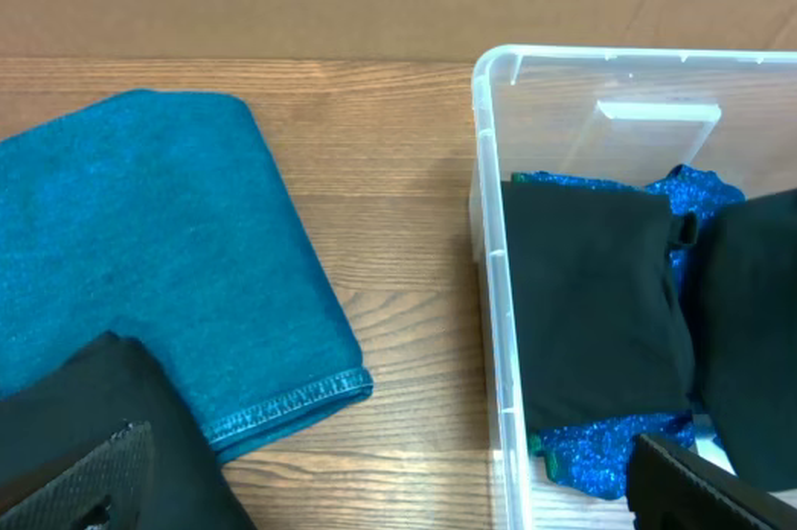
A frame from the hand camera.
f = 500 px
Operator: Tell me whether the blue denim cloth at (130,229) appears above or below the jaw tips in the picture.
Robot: above
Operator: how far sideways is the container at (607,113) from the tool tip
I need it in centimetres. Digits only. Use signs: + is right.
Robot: 15.4
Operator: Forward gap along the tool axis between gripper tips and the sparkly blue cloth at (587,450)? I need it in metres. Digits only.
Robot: 0.161
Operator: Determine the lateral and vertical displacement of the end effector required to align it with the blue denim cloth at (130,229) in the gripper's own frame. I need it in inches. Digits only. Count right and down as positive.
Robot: [-7.2, 2.1]
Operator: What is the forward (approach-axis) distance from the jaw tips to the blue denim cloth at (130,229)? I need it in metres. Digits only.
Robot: 0.259
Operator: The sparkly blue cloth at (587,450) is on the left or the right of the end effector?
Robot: right
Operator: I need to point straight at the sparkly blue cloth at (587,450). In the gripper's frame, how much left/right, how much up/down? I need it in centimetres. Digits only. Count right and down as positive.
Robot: [12.7, 16.4]
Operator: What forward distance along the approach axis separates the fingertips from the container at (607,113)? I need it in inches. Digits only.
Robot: 11.5
